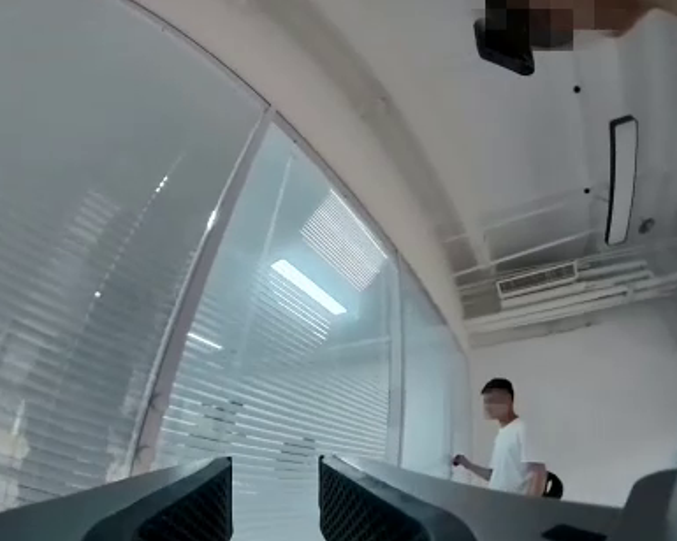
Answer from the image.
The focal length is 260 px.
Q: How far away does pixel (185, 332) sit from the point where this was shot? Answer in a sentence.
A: Relative to the camera, pixel (185, 332) sits at a depth of 47.6 centimetres.
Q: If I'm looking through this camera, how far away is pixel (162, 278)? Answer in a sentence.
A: The distance between the lens and pixel (162, 278) is 47.5 centimetres.
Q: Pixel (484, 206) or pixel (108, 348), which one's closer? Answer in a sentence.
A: Of pixel (108, 348) and pixel (484, 206), the lower depth value goes to pixel (108, 348).
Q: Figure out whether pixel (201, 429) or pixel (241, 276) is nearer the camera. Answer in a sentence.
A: Between pixel (241, 276) and pixel (201, 429), the one that comes first in depth is pixel (201, 429).
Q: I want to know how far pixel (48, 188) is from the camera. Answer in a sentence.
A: The depth at pixel (48, 188) is 32.1 centimetres.
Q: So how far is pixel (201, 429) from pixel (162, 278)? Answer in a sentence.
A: The 3D distance between pixel (201, 429) and pixel (162, 278) comes to 33.5 centimetres.
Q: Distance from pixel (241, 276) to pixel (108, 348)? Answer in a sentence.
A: Taking depth into account, pixel (108, 348) and pixel (241, 276) are 37.3 centimetres apart.
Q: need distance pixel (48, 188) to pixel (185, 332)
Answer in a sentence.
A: The 3D distance between pixel (48, 188) and pixel (185, 332) comes to 40.8 centimetres.
